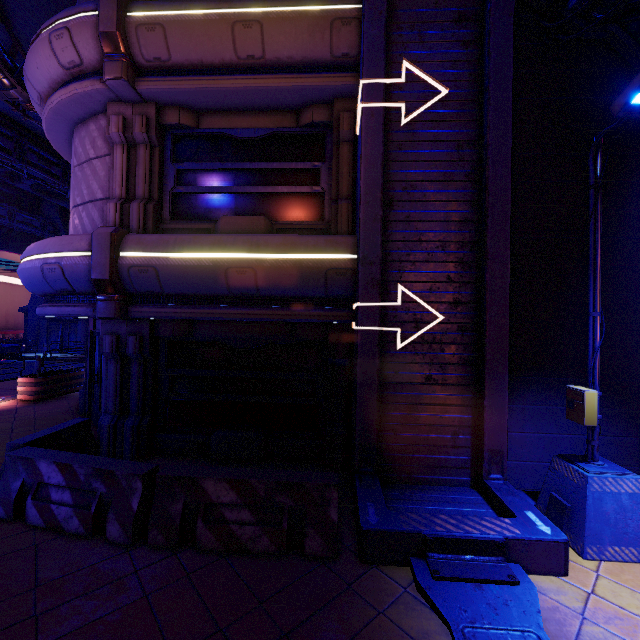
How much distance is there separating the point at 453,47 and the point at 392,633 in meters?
8.43

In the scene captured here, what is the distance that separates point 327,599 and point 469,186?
6.31 metres

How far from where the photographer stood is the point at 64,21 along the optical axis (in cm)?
637

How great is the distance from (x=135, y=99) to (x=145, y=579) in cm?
851

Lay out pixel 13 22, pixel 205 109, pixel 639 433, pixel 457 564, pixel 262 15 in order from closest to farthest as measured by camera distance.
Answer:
pixel 457 564 → pixel 639 433 → pixel 262 15 → pixel 205 109 → pixel 13 22

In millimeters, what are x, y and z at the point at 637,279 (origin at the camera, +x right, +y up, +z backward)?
(5562, 709, -5605)

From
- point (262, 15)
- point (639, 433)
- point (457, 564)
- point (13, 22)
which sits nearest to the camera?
point (457, 564)

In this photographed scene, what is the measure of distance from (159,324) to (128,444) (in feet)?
8.49

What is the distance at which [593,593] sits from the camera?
3.60m

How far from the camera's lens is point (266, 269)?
5.97 meters

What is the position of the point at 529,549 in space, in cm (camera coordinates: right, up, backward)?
(252, -276, -385)

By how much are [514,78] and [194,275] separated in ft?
22.5

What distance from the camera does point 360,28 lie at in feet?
19.6

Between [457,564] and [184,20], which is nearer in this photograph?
[457,564]

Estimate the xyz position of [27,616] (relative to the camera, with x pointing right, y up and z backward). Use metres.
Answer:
(-2.90, -2.94, -3.17)

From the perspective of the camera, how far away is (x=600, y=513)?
421 centimetres

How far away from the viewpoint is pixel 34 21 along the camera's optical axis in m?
10.5

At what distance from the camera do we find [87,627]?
3.07 metres

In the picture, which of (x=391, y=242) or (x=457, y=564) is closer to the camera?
(x=457, y=564)

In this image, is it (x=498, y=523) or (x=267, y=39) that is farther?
(x=267, y=39)

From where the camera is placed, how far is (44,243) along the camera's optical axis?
6.62 meters

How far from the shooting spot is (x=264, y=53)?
248 inches

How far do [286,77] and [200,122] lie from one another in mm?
2240
